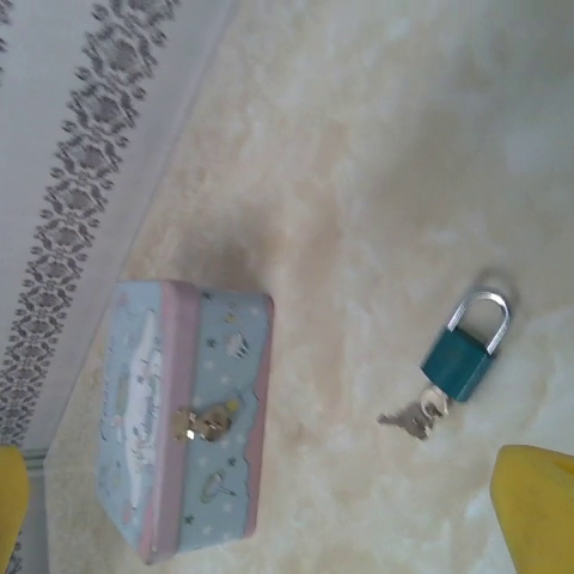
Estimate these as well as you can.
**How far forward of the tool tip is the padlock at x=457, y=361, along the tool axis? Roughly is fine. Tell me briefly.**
Approximately 9 cm.

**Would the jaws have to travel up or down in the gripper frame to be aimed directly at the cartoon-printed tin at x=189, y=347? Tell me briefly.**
Move the gripper down.

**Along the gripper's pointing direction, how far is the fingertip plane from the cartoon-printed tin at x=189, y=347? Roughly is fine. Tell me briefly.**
That'd be 18 cm.

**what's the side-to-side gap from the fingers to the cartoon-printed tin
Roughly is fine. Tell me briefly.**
Around 4 cm left.

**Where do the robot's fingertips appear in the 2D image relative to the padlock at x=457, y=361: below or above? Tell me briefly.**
In the 2D image, the robot's fingertips are below the padlock at x=457, y=361.

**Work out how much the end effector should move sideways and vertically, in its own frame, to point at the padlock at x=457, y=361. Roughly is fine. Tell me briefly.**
Move the gripper 8 cm right and 4 cm down.

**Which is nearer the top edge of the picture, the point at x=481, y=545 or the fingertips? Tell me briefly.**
The fingertips are closer to the top edge than the point at x=481, y=545.

